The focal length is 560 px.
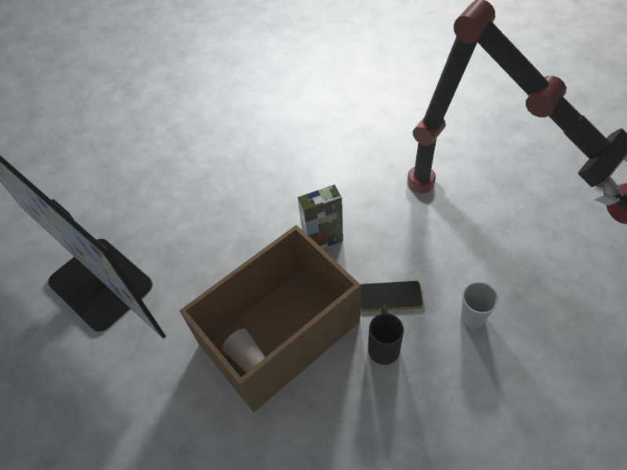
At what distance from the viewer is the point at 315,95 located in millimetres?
1666

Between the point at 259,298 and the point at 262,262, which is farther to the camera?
the point at 259,298

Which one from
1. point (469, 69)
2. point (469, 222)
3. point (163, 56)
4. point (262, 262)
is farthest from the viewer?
point (163, 56)

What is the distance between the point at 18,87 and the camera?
1.766m

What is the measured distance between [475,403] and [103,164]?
3.737 ft

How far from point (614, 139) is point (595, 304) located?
1.265ft

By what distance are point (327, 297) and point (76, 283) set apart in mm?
599

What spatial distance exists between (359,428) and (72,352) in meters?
0.652

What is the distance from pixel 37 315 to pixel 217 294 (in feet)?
1.578

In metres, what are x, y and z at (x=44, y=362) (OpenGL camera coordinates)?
(-0.594, -0.281, -1.238)

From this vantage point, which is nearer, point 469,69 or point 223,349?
point 223,349

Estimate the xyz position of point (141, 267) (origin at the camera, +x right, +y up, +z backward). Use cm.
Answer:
(-41.8, -7.9, -136.2)

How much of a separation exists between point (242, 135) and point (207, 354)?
65.9 cm

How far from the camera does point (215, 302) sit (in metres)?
1.154

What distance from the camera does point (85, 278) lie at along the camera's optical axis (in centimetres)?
134.2

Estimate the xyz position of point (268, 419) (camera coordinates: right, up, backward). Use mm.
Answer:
(-92, -375, -1138)

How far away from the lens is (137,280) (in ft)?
4.366

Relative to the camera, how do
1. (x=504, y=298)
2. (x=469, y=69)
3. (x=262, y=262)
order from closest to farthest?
1. (x=262, y=262)
2. (x=504, y=298)
3. (x=469, y=69)

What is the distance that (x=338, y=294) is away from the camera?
1.223 metres

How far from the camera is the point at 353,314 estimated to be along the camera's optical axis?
1.187 m

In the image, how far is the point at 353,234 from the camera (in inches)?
54.29

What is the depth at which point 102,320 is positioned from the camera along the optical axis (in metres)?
1.275
